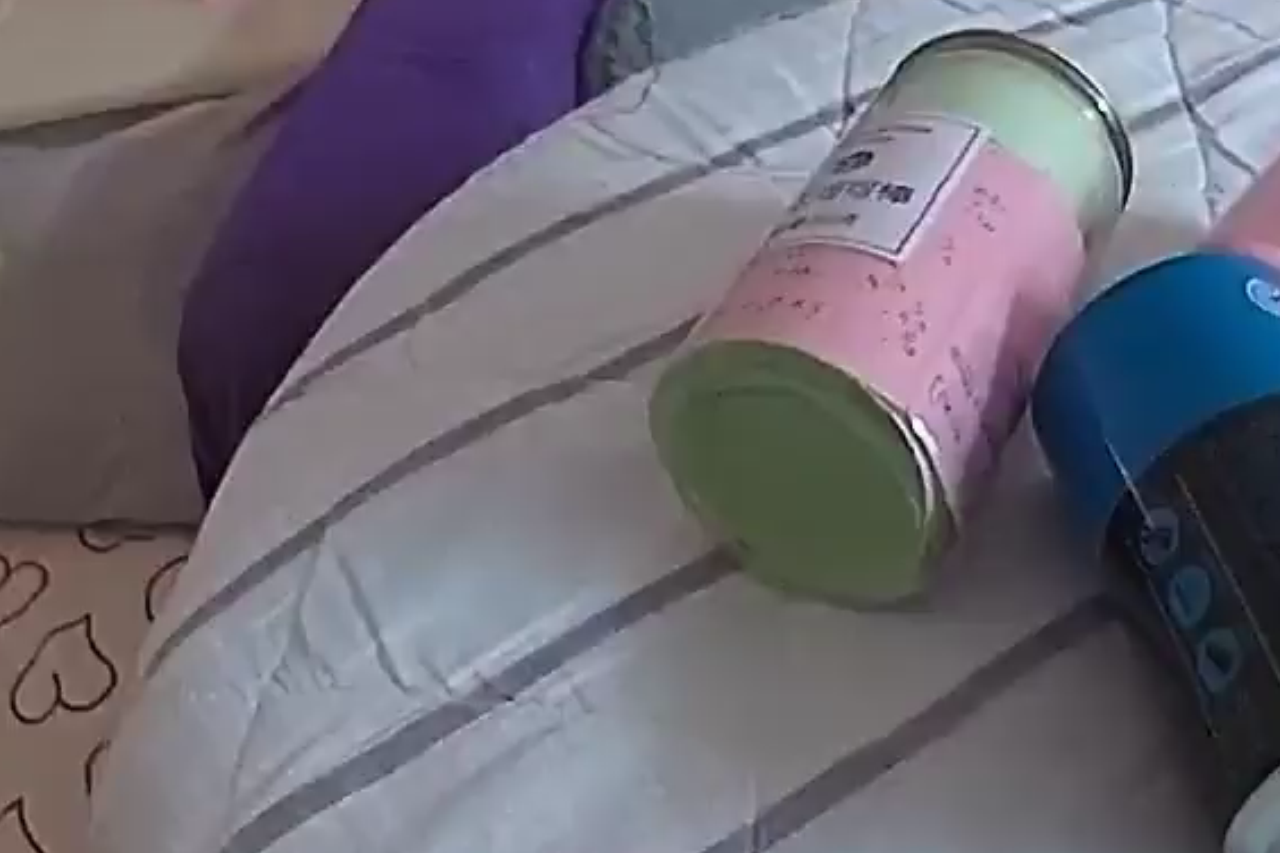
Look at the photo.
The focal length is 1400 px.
With col = int(2 * x / width), which index would the pink canister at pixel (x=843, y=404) get, column 1 or column 0?
[A] column 0
[B] column 1
B

Assuming x increases rightward, does the pink canister have a smaller x-coordinate than the image's centre pixel?
[A] yes
[B] no
B

